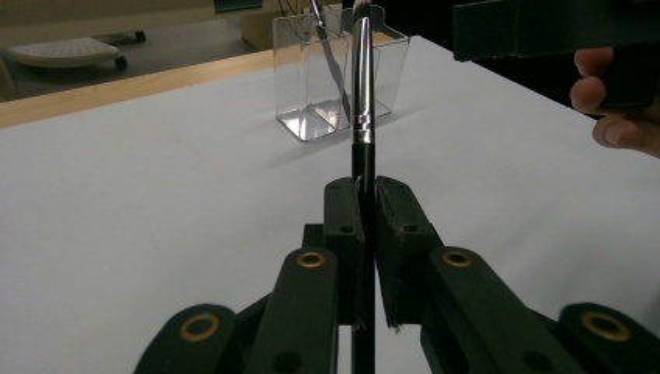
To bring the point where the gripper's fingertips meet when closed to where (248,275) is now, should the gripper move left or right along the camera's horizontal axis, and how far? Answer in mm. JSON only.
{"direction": "left", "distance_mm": 65}

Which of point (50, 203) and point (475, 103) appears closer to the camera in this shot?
point (50, 203)

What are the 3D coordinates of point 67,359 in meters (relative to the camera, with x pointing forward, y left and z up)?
(0.183, 0.143, -0.094)

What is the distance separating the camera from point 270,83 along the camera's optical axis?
421mm

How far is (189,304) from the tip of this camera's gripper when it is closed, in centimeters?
15.3

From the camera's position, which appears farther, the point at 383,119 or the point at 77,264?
the point at 383,119

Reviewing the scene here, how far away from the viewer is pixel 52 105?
381 millimetres

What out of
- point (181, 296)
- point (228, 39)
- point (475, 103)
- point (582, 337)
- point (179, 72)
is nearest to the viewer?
point (582, 337)

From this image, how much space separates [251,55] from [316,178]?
1.025 feet

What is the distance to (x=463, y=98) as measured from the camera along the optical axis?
0.43 meters

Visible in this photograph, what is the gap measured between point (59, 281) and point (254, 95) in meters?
0.26

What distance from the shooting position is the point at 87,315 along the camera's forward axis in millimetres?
200

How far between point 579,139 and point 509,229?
0.653ft

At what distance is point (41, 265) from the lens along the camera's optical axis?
0.22m

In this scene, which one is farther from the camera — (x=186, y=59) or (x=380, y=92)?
(x=186, y=59)

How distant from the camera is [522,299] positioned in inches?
9.12

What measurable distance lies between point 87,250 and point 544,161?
0.41m

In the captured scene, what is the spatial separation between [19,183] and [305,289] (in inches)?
12.75

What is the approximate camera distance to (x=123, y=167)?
29.3 centimetres

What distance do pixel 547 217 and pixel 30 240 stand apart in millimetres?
402

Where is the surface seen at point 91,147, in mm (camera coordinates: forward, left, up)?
(308, 220, 37)

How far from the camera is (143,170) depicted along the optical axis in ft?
0.96

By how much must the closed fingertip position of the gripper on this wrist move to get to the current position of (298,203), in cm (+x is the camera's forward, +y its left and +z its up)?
(16.6, 3.6, -0.6)

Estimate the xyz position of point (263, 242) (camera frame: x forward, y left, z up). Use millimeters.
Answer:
(249, 49, -41)

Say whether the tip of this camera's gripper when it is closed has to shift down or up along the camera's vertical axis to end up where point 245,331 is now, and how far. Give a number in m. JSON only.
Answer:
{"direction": "down", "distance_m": 0.020}

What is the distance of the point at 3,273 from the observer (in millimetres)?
215

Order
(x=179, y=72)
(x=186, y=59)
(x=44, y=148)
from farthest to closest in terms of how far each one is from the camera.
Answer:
1. (x=186, y=59)
2. (x=179, y=72)
3. (x=44, y=148)
